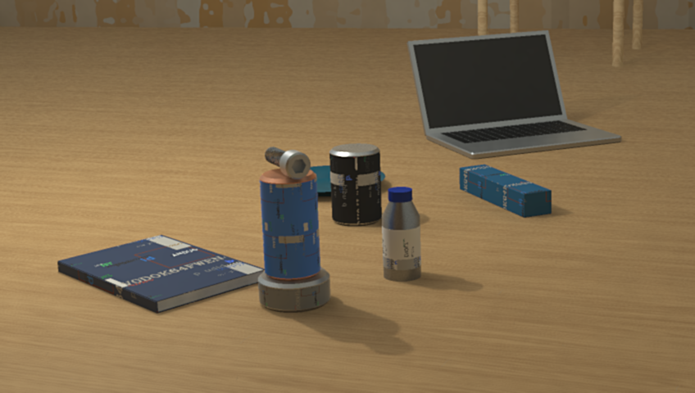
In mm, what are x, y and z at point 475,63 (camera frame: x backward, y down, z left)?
(-2324, -270, -260)

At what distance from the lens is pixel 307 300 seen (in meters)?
1.319

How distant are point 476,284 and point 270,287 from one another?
25.8cm

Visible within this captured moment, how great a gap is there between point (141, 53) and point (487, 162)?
2.062 m

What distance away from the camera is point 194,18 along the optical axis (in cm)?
462.5

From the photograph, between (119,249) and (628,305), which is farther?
(119,249)

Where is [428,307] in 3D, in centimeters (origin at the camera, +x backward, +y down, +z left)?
(-132.4, 12.8, -9.3)

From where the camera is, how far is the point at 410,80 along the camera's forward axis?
3026 millimetres

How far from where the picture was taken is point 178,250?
5.019ft

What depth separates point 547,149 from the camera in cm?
211.7

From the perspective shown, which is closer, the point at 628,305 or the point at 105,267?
the point at 628,305

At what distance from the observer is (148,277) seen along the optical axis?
4.673ft

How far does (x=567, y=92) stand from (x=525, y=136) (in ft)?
1.986

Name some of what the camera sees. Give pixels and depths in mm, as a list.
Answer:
- laptop [495,96]: 2321 mm
- bottle [401,237]: 1403 mm

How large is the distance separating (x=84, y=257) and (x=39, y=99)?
5.036 feet

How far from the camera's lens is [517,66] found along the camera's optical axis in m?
2.350

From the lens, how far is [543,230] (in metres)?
1.614
